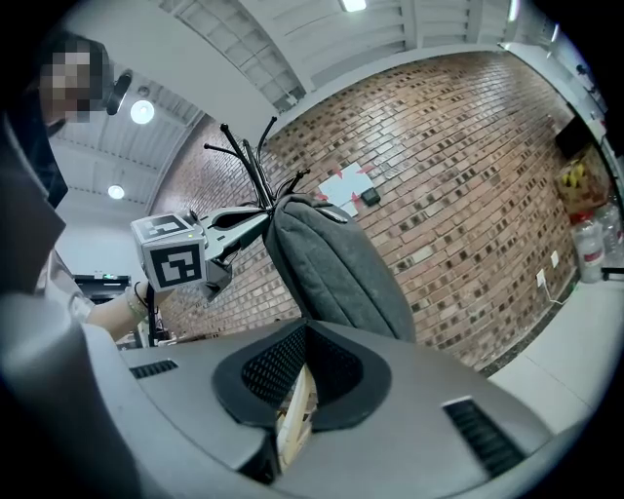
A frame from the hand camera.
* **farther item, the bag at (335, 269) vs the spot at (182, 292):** spot at (182, 292)
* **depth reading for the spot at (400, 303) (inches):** 8.5
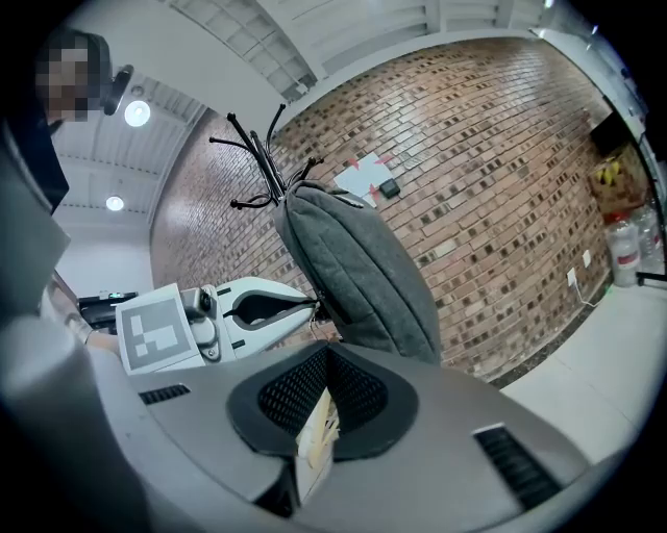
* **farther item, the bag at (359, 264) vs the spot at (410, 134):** spot at (410, 134)
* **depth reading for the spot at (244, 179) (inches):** 47.6
